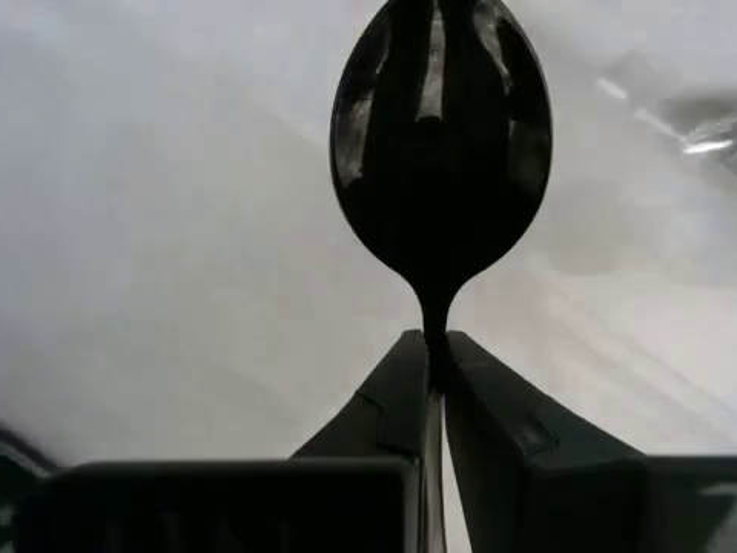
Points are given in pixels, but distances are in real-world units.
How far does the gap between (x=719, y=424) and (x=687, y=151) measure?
0.350ft

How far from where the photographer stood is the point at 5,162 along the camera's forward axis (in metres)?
0.22

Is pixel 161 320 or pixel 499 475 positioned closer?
pixel 499 475

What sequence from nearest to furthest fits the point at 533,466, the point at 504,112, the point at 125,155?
the point at 533,466, the point at 504,112, the point at 125,155

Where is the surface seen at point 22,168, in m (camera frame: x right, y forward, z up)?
(-0.147, 0.218, 0.046)

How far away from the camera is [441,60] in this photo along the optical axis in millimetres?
88

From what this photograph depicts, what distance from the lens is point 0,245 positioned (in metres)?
0.23

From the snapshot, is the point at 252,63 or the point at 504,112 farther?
the point at 252,63

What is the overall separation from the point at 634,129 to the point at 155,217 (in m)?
0.19

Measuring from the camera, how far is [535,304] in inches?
7.39

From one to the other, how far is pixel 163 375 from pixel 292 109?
13.2 centimetres

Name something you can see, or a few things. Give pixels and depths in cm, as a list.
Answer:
- spoon (441, 148): 9.1 cm

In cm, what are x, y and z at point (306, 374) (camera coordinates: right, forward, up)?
(-2.6, 21.5, -4.2)

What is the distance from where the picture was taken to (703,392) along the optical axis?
7.19 inches

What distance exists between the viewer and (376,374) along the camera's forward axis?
0.08 meters

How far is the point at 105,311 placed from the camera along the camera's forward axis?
0.23 meters

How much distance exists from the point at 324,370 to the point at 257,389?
0.03 metres

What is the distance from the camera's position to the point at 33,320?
238 mm
